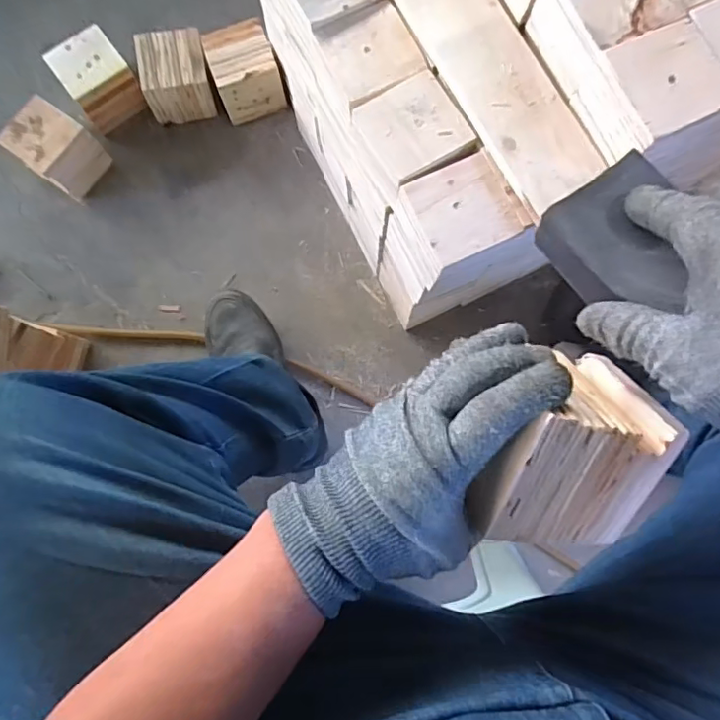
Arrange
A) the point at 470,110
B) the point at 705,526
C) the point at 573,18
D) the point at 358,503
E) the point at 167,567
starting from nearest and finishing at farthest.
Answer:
the point at 358,503 < the point at 167,567 < the point at 705,526 < the point at 573,18 < the point at 470,110

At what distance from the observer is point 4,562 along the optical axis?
0.321m

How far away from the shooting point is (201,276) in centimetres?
85.3

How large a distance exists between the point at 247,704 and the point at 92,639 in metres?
0.108

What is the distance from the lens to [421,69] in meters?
0.568

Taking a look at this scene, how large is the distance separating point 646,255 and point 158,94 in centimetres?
75.6

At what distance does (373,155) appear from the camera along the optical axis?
0.568 m

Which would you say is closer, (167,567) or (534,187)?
(167,567)

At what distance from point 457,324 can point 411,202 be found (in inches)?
12.94

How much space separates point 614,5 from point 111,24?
81.6cm

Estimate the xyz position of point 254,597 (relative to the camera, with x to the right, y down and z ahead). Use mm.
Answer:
(-55, 124, 292)

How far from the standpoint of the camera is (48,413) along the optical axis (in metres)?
0.375

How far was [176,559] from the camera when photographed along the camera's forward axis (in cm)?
34.6

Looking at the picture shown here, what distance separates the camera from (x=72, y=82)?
32.34 inches

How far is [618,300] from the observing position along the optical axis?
320 mm

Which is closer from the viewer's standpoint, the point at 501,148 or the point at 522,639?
the point at 522,639

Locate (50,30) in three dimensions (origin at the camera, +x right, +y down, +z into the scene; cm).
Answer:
(-53.4, -57.0, 96.6)

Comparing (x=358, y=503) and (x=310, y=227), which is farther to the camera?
(x=310, y=227)

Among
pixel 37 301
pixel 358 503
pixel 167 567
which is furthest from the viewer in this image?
pixel 37 301

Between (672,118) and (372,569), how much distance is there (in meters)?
0.437

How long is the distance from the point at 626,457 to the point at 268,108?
0.776 metres

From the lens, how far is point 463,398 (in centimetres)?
29.6

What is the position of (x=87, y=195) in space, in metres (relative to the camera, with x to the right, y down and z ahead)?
(-0.423, -0.255, 0.868)
